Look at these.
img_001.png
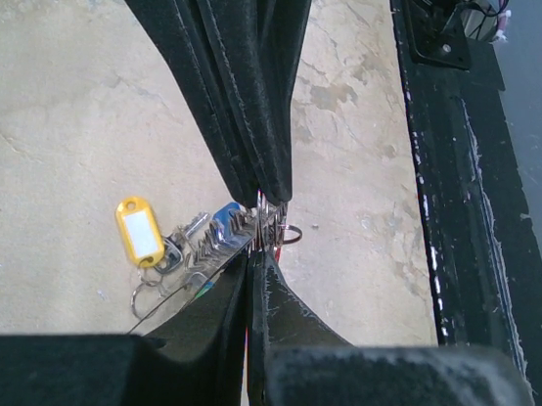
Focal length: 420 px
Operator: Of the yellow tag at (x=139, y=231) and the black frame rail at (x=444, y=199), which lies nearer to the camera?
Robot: That would be the yellow tag.
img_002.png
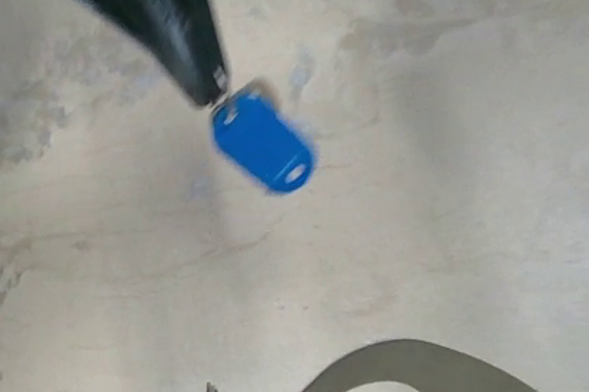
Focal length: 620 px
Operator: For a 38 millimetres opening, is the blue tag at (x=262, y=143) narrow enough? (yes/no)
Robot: yes
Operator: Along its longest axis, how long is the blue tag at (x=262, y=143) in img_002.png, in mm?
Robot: I'd put the blue tag at (x=262, y=143) in img_002.png at 41 millimetres.
